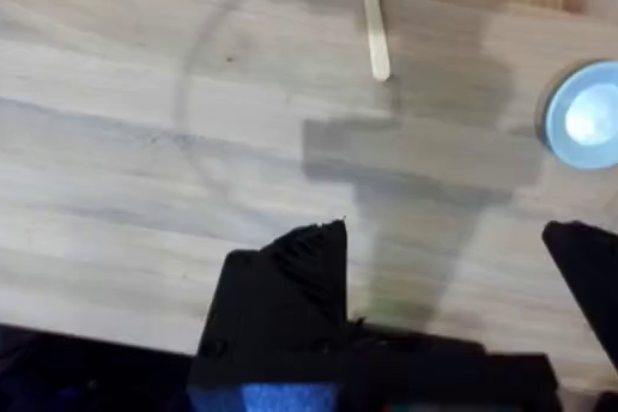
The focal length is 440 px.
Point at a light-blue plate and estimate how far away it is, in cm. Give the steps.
Location: (603, 105)
Endpoints: (601, 62), (601, 168)
Apparent size = 168 - 62 = 106 px
True size ~ 7.9 cm
Depth = focal length * true size / apparent size = 440 * 7.9 / 106 = 32.8 cm
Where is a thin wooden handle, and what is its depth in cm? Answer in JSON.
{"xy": [376, 29], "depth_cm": 31.8}
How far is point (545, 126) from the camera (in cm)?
33.1
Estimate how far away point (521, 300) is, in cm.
39.4
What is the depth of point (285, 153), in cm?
35.4
